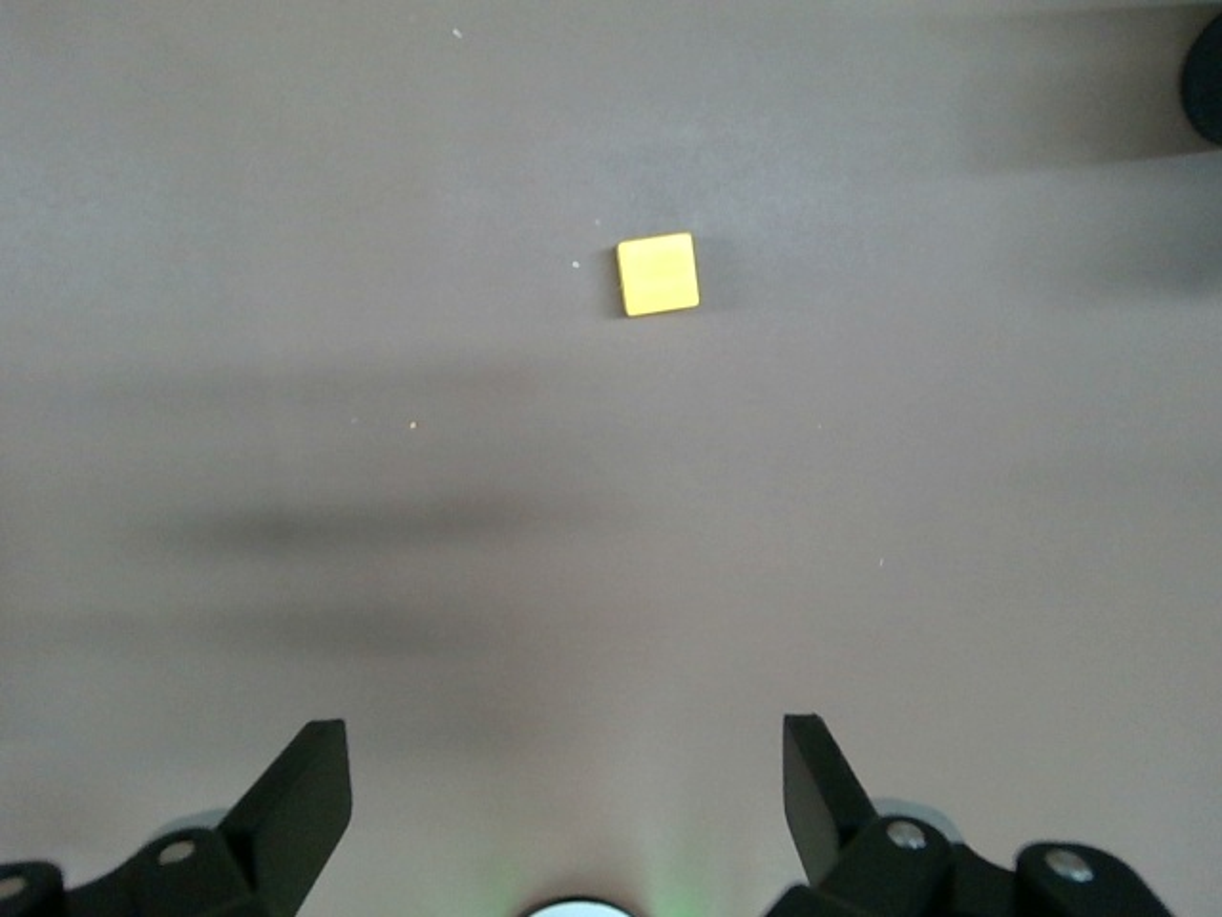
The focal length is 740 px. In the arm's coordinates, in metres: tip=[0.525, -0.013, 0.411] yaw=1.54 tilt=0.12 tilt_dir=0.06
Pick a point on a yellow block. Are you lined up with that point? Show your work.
Yellow block: at (659, 262)
Spot straight below the gripper: (589, 412)
Error right in the picture ≈ 0.051 m
Error up in the picture ≈ 0.110 m
Picture right, in the arm's axes = (cos(yaw), sin(yaw)) = (cos(1.54), sin(1.54)) = (0.031, 1.000)
Picture up, in the arm's axes = (-sin(yaw), cos(yaw)) = (-1.000, 0.031)
Move = error right · picture right + error up · picture up = 0.051 · (0.031, 1.000) + 0.110 · (-1.000, 0.031) = (-0.108, 0.054) m
Goal = tip + move = (0.525, -0.013) + (-0.108, 0.054) = (0.417, 0.041) m
Distance to move = √((-0.108)² + 0.054²) = 0.121 m
Lined up (within 0.02 m)? 0.121 ≥ 0.02, so no
